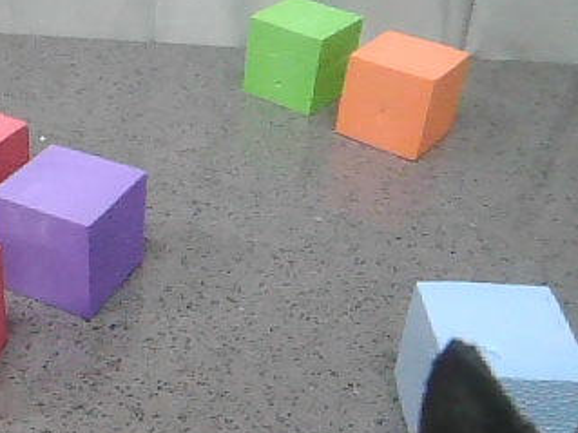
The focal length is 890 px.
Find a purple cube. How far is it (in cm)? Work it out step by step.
Pixel: (69, 223)
Edges: (44, 302), (88, 154)
Apparent size = sqrt((88 - 44)^2 + (302 - 154)^2) = 154 px
True size ≈ 8.2 cm
Depth = focal length * true size / apparent size = 890 * 8.2 / 154 = 47.4 cm
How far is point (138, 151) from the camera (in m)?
0.606
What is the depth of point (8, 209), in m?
0.445
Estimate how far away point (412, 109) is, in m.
0.588
